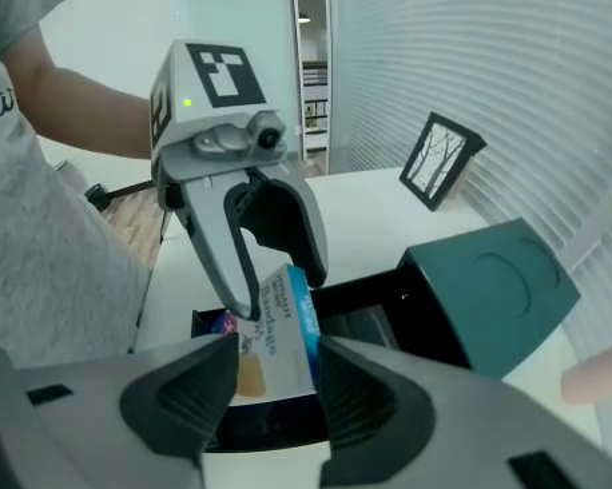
The z-distance from the camera to the spot at pixel (310, 122) is 2.040 m.
The spot at pixel (166, 350) and the spot at pixel (154, 222) differ in depth, and the closer of them is the spot at pixel (166, 350).
Weighing the spot at pixel (456, 136) against the spot at pixel (286, 235) for camera distance, the nearer is the spot at pixel (286, 235).
From the camera's viewpoint, the farther of the spot at pixel (357, 261) and the spot at pixel (366, 94) is the spot at pixel (366, 94).
A straight line from the spot at pixel (166, 350) to the spot at pixel (286, 235) would be 0.124 m long.
The straight-line distance between the spot at pixel (456, 136) and the spot at pixel (357, 261) is 0.277 m.
The estimated distance from the spot at pixel (154, 222) to the spot at pixel (310, 122) is 1.920 m.
